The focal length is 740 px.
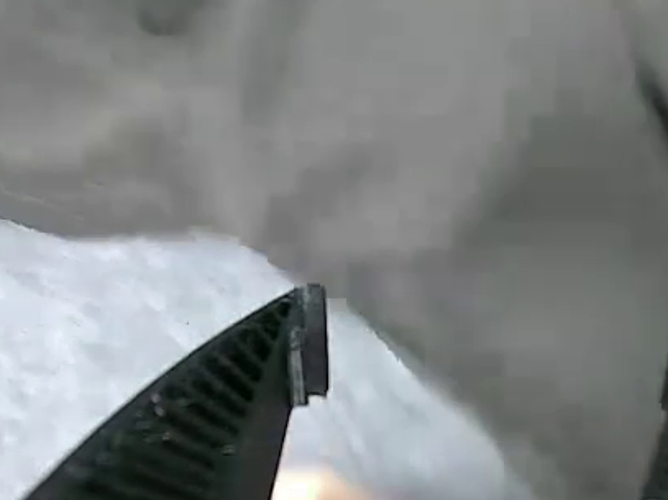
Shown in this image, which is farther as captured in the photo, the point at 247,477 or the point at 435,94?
the point at 435,94

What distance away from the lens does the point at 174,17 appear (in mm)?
232

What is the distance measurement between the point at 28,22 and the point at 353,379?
0.514ft

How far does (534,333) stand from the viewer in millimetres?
240

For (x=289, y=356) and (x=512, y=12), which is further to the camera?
(x=512, y=12)

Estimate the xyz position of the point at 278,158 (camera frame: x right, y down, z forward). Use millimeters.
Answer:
(-18, -30, 242)

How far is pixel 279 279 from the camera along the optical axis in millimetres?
253

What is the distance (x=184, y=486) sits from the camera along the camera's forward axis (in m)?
0.089

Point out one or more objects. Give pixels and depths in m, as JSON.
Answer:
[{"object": "shirt", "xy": [389, 97], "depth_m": 0.235}]

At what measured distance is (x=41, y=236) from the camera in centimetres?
25.2

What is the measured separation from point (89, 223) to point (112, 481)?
174mm

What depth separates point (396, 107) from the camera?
0.236 meters

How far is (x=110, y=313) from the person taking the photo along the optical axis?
25.9 cm

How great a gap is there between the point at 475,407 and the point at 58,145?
0.165 m

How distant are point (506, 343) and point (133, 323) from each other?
0.408 ft

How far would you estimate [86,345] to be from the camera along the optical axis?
262mm

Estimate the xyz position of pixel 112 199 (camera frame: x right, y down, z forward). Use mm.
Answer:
(-73, -17, 248)

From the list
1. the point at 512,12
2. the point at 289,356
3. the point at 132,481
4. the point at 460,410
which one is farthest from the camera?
the point at 460,410
